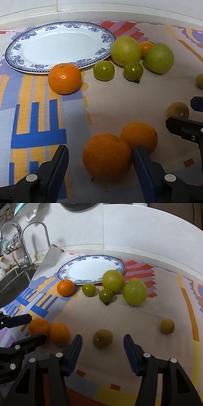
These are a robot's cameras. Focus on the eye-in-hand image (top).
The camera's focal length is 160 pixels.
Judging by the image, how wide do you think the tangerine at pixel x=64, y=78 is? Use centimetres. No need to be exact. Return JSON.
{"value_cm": 4}
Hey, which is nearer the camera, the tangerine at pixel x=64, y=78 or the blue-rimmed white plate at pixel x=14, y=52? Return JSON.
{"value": "tangerine"}
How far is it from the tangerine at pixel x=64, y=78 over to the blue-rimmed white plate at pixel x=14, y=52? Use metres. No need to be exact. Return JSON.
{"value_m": 0.16}
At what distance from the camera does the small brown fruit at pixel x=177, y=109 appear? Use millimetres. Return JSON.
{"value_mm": 158}
